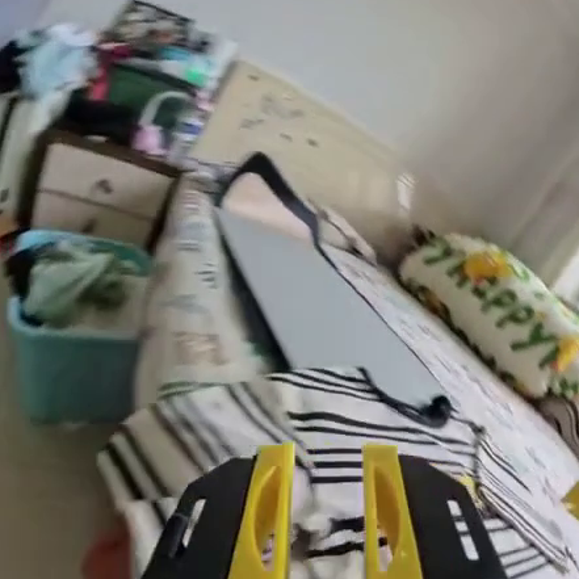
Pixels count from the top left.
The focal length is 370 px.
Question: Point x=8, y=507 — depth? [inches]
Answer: Around 20.7 in

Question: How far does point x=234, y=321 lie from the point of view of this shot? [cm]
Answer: Around 58.9 cm

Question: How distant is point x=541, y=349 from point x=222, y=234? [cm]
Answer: Around 132.2 cm

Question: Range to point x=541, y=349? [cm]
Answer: Around 134.0 cm

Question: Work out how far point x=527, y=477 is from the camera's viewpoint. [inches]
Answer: Around 24.8 in

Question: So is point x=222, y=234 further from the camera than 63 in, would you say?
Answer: No

